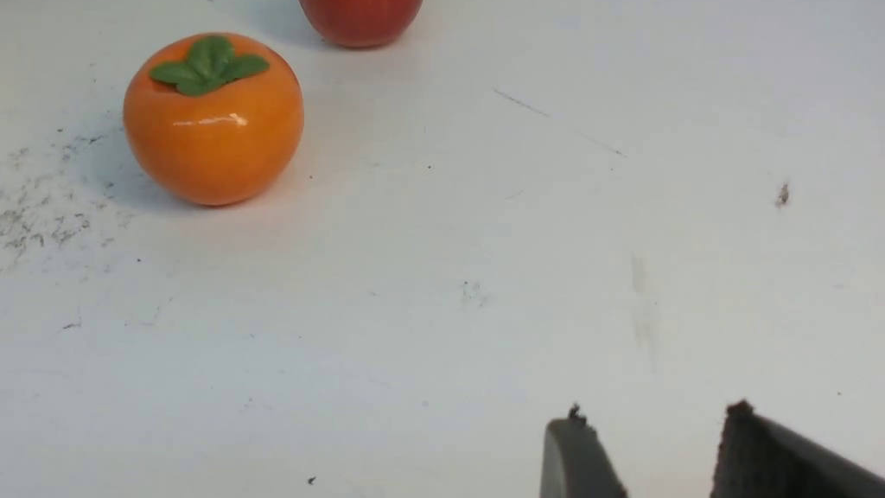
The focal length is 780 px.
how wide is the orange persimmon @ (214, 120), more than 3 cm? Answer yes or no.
yes
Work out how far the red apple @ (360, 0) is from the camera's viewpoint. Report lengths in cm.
It's 44.4 cm away.
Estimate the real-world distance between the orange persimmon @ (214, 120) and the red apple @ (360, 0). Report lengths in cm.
roughly 15.6 cm
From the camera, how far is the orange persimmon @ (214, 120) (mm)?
334 mm.
